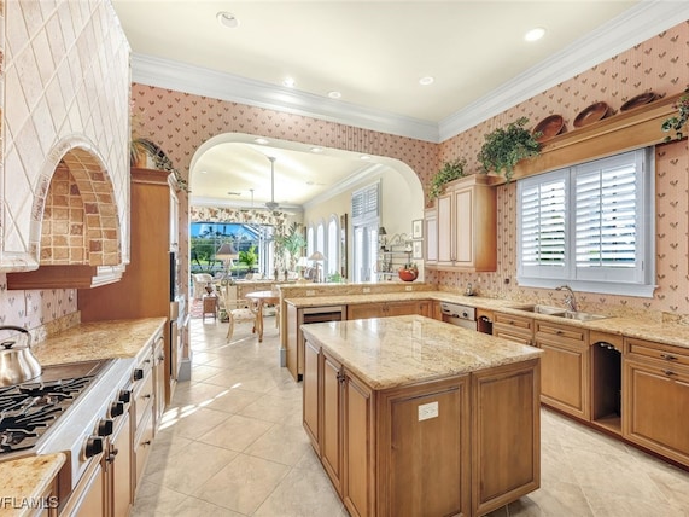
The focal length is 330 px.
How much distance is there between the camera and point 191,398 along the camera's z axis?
3439 mm

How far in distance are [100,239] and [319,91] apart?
9.90 ft

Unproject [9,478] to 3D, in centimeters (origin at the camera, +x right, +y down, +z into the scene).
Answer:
(-83, 55, 86)

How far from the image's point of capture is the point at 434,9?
270 cm

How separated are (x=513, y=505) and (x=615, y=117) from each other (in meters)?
3.04

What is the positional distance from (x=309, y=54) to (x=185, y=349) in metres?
3.53

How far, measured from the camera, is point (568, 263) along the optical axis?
10.6 feet

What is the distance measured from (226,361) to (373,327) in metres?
2.97

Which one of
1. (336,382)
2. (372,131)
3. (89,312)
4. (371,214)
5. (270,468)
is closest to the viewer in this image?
(336,382)

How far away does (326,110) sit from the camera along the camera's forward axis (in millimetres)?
4362

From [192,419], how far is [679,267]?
424 cm

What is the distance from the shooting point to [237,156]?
636 cm

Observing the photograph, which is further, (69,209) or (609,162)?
(609,162)

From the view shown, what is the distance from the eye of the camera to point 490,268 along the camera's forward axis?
13.6 ft

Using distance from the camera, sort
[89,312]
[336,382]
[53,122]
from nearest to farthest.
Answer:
1. [53,122]
2. [336,382]
3. [89,312]

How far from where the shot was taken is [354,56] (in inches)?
133

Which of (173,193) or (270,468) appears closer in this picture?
(270,468)

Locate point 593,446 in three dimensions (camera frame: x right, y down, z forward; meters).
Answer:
(1.88, 1.42, 2.39)

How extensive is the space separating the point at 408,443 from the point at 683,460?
6.65ft

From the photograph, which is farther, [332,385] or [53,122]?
[332,385]

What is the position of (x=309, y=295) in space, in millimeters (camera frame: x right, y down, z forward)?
(-452, 488, 4389)

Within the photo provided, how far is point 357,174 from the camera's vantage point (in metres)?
7.41

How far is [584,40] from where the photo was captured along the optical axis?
3.03 meters
